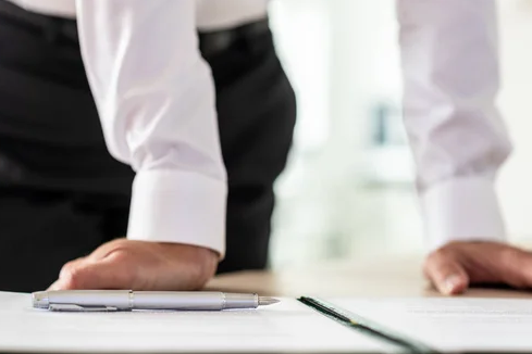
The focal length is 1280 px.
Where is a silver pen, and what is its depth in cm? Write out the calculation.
Location: (147, 301)
Edge pixels: (32, 299), (277, 301)
Size in the image = sqrt((277 - 32)^2 + (301 - 299)^2) = 245 px
True size: about 14.0 cm
Depth = focal length * true size / size in the image = 1280 * 14.0 / 245 = 73.1 cm
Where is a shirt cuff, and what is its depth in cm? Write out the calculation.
Location: (178, 209)
Edge pixels: (131, 200), (225, 219)
Size in the image = sqrt((225 - 131)^2 + (219 - 200)^2) = 96 px
True size: about 6.8 cm
Depth = focal length * true size / size in the image = 1280 * 6.8 / 96 = 90.7 cm
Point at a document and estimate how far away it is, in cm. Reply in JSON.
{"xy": [157, 329], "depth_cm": 64.8}
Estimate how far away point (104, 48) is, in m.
0.91
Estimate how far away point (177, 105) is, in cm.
88.8
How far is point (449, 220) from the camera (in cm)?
105.6
